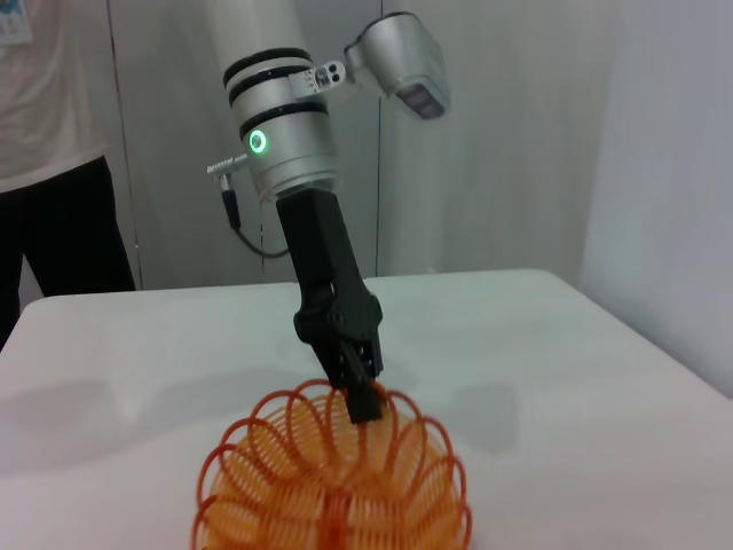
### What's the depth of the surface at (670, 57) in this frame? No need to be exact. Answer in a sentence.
The camera is 70 centimeters from the surface at (670, 57).

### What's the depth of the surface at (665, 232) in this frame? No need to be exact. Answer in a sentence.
The camera is 72 centimeters from the surface at (665, 232).

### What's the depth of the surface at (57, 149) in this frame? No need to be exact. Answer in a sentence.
The camera is 96 centimeters from the surface at (57, 149).

